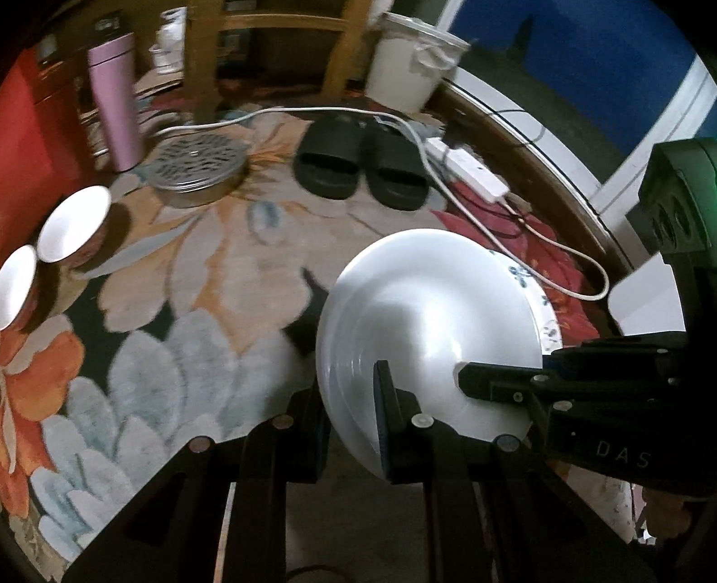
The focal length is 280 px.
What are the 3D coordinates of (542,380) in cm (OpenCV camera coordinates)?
(7.5, 3.6, 9.1)

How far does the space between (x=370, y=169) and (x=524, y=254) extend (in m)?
0.302

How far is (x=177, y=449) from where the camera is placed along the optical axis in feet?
0.552

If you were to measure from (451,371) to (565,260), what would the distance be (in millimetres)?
533

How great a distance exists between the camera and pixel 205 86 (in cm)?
31.0

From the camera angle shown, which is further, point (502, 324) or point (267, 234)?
point (267, 234)

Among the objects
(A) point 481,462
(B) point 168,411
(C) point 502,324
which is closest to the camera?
(A) point 481,462

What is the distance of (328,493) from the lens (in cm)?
18.7

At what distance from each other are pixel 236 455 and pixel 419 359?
104mm

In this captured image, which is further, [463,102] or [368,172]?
[463,102]

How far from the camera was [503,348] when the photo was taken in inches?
5.03

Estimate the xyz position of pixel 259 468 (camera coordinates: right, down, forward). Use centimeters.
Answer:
(-2.5, 4.4, 5.7)

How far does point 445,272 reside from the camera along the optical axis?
0.437 feet

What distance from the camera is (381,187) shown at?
36.1 cm

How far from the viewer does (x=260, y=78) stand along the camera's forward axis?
531 millimetres

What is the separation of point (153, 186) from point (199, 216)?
0.256ft

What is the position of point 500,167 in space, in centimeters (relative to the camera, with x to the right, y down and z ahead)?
(35.3, -30.9, 58.2)

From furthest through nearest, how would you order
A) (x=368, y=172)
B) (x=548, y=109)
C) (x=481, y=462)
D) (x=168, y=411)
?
(x=548, y=109)
(x=368, y=172)
(x=168, y=411)
(x=481, y=462)

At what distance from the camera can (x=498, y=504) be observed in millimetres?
50

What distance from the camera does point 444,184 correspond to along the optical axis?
455mm

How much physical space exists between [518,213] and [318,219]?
1.330 ft

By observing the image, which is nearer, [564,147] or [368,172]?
[368,172]

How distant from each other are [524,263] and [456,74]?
0.602 metres
